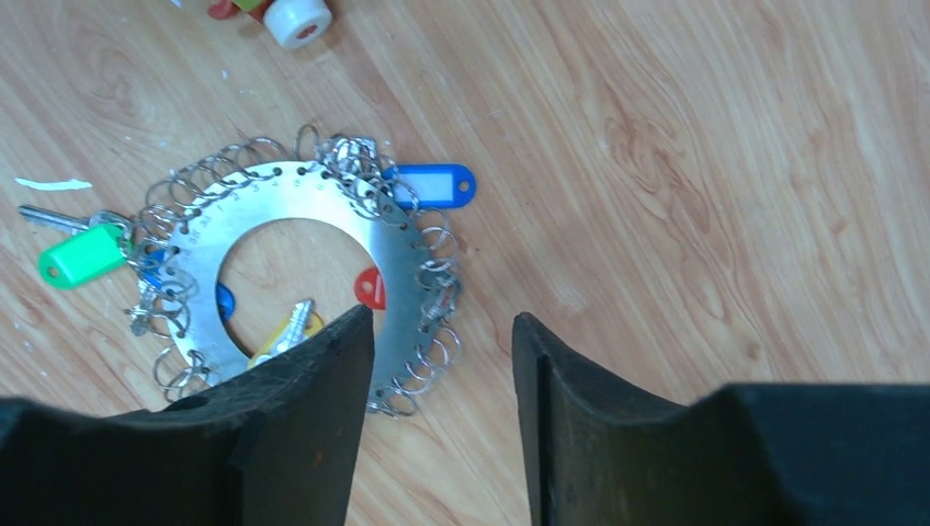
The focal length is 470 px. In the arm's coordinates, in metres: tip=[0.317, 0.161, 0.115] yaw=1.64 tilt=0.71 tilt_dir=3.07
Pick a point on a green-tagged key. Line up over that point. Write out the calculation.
Green-tagged key: pixel (86, 256)
Going straight down, the gripper lands at: (430, 262)
Error right in the image ≈ -0.171 m
Error up in the image ≈ 0.008 m
Image right, in the arm's axes = (cos(yaw), sin(yaw)) = (cos(1.64), sin(1.64)) = (-0.069, 0.998)
Image up, in the arm's axes = (-sin(yaw), cos(yaw)) = (-0.998, -0.069)
Move = error right × image right + error up × image up = -0.171 × (-0.069, 0.998) + 0.008 × (-0.998, -0.069) = (0.004, -0.171) m
Target = tip + move = (0.317, 0.161) + (0.004, -0.171) = (0.321, -0.010) m
Distance to move = √(0.004² + (-0.171)²) = 0.171 m
Lined up before moving (within 0.02 m)? 0.171 ≥ 0.02, so no
